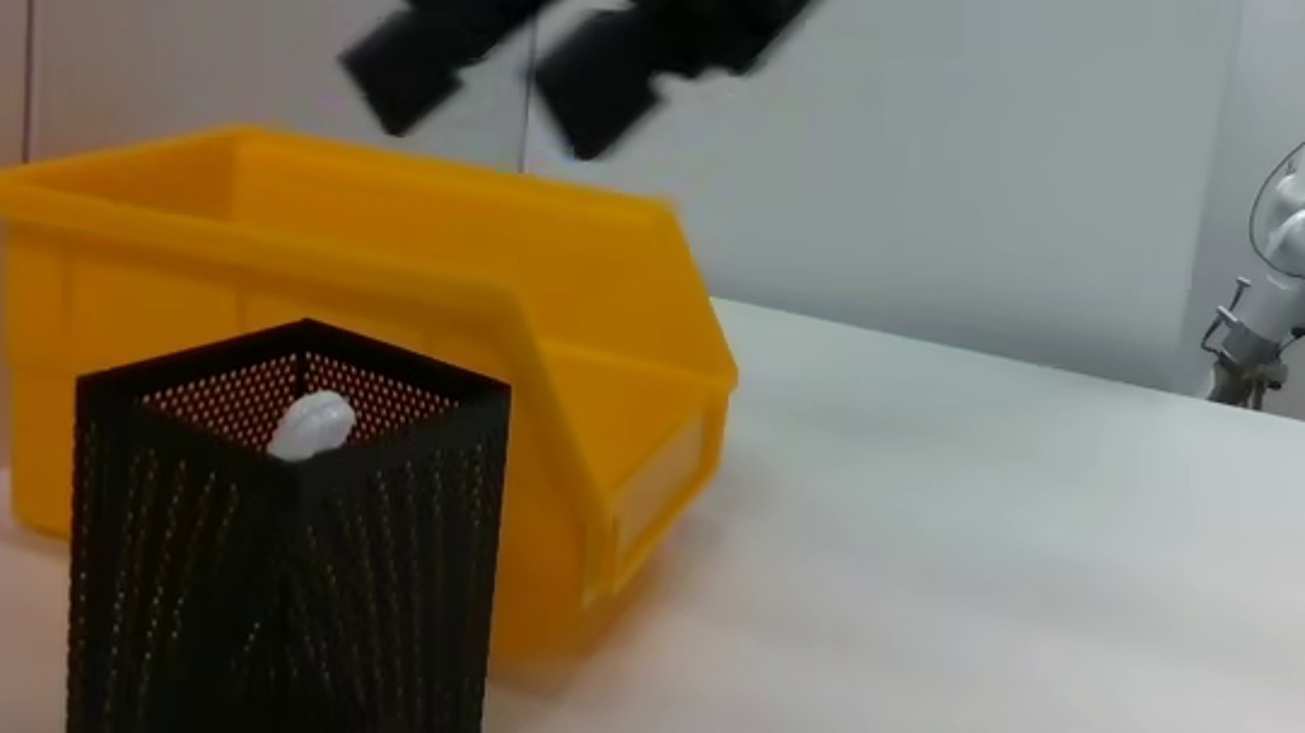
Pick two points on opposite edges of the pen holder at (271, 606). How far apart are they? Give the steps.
Real size: about 9.6 cm
Opposite edges: (73, 537), (498, 537)
Size in the image = 498 - 73 = 425 px
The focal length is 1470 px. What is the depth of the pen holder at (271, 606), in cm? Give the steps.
Depth = focal length * real size / size in the image = 1470 * 9.6 / 425 = 33.2 cm
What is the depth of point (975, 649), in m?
0.49
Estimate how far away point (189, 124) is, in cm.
59.6
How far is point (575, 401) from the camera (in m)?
0.54
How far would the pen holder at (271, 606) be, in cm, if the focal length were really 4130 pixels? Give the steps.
Depth = focal length * real size / size in the image = 4130 * 9.6 / 425 = 93.3 cm
